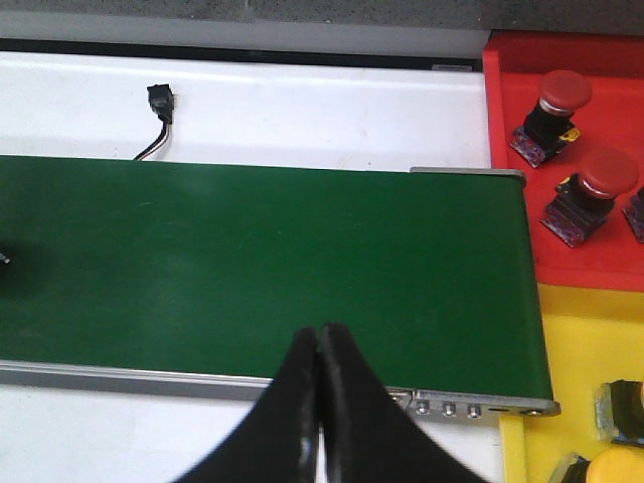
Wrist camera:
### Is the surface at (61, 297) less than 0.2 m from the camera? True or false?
False.

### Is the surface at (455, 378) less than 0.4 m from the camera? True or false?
True.

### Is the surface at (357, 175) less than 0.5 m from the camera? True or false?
True.

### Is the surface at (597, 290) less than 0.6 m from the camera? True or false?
True.

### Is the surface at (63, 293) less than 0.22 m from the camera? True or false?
False.

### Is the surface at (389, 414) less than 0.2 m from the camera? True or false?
True.

